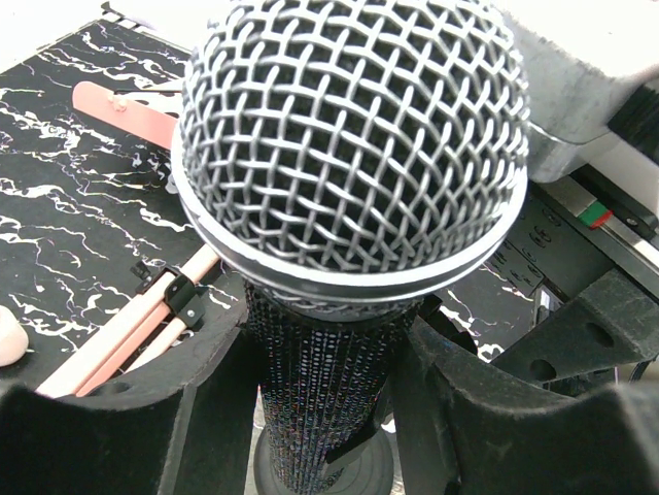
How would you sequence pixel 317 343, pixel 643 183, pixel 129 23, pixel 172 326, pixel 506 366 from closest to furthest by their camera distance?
pixel 317 343
pixel 643 183
pixel 506 366
pixel 172 326
pixel 129 23

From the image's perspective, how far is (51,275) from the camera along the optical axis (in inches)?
15.89

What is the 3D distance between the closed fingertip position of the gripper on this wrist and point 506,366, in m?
0.069

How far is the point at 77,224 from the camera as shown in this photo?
443 millimetres

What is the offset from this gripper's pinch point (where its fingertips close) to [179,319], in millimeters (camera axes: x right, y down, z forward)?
(-127, 42, 232)

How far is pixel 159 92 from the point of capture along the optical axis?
529mm

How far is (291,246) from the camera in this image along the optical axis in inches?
2.49

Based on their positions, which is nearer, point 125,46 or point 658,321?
point 658,321

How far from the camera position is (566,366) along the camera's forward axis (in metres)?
0.136

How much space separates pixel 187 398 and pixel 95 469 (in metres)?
0.022

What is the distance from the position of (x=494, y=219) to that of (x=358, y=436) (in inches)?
3.79

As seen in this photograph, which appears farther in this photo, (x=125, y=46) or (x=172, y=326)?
(x=125, y=46)

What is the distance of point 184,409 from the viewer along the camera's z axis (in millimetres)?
69

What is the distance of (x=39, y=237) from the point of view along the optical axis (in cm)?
42.5

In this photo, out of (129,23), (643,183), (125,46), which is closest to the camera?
(643,183)

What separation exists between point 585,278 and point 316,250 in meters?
0.111

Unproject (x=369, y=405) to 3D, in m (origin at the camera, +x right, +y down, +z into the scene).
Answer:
(0.011, 0.044, 0.123)

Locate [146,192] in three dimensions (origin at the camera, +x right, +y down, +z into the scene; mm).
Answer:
(-199, -60, 485)

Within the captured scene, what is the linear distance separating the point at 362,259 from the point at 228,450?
0.199 ft

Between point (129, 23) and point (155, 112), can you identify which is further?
point (129, 23)

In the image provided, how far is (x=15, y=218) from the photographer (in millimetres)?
434

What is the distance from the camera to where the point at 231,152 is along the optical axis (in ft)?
0.198

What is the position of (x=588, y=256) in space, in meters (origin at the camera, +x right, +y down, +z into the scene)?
(0.074, 0.002, 0.127)

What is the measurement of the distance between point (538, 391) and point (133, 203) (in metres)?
0.472

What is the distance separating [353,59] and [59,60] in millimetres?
688

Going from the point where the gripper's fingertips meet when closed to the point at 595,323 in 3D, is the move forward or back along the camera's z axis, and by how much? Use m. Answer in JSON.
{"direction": "back", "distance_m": 0.030}

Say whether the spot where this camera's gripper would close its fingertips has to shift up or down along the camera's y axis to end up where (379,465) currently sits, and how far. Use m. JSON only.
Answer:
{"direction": "down", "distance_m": 0.156}
